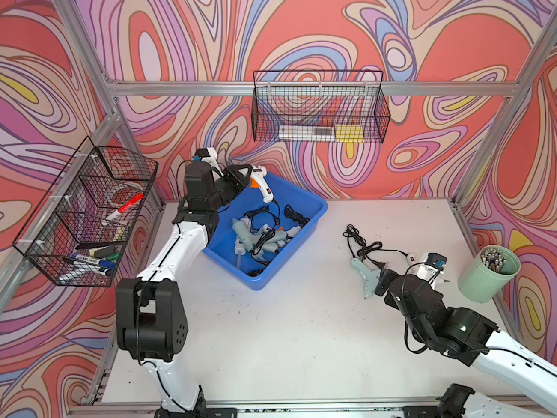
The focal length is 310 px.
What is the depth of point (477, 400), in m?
0.636
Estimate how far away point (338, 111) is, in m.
0.993
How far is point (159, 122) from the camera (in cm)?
100.8
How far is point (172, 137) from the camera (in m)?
1.054
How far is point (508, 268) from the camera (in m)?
0.901
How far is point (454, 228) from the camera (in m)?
1.149
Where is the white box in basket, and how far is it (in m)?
(314, 133), 0.848 m
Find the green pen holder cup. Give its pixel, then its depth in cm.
(491, 269), 84.7 cm
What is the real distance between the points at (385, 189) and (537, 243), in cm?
52.2
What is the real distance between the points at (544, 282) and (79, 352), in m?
1.231
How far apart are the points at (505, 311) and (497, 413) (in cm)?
50.2
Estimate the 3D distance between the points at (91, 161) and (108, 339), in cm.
52.0
